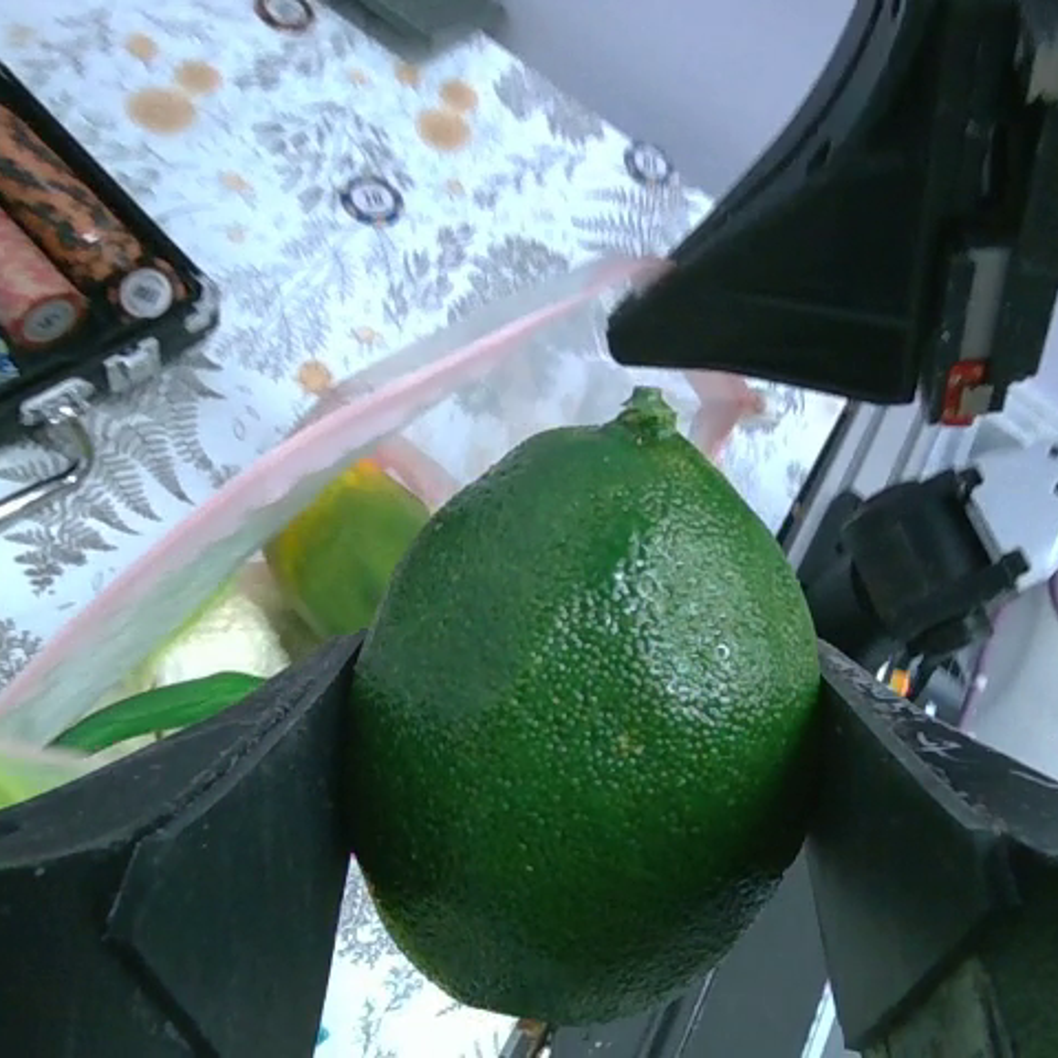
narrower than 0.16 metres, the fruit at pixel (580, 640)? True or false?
True
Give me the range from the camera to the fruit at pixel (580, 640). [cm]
Approximately 10.6 centimetres
